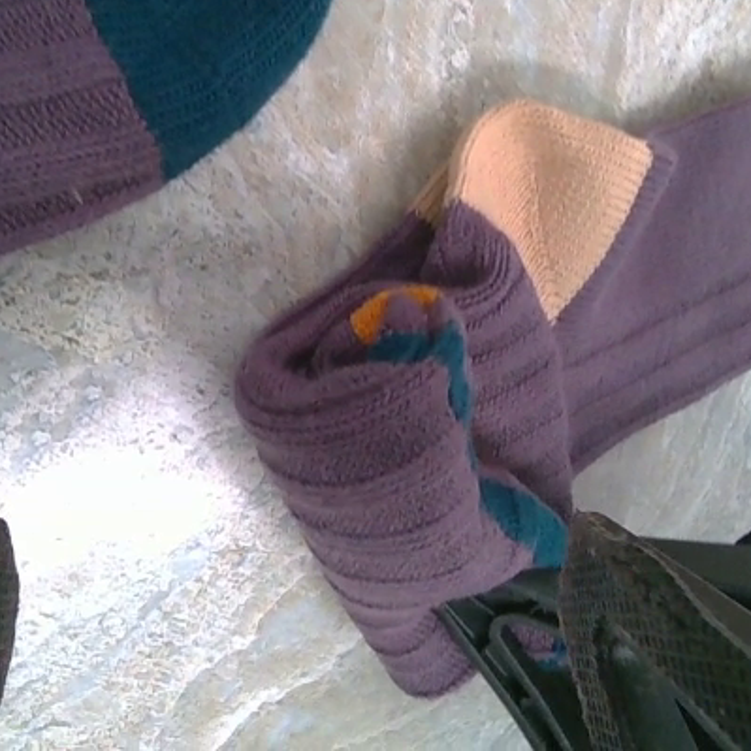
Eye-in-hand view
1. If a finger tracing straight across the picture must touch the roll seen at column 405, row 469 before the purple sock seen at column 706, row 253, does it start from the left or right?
Left.
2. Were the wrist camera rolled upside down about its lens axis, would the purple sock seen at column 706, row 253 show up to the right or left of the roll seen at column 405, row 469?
Left.
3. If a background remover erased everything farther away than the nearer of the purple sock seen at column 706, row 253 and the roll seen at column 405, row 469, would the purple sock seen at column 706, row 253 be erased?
Yes.
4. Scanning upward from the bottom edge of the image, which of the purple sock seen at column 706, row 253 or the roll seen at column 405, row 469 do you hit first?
The roll.
